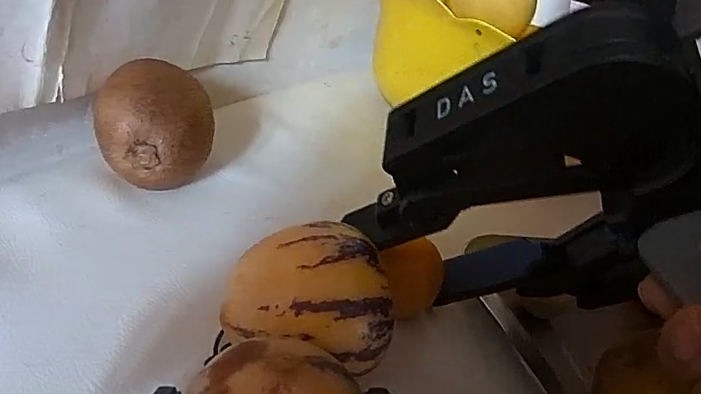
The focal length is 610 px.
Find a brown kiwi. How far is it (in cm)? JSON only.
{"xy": [152, 118], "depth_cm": 23.6}
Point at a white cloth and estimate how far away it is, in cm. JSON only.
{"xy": [56, 293], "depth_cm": 19.7}
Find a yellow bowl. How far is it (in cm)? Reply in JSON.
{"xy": [423, 44], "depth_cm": 35.6}
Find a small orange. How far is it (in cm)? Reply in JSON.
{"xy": [414, 267], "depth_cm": 22.5}
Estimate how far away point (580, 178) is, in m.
0.152
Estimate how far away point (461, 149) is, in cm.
15.1
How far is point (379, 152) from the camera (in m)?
0.365
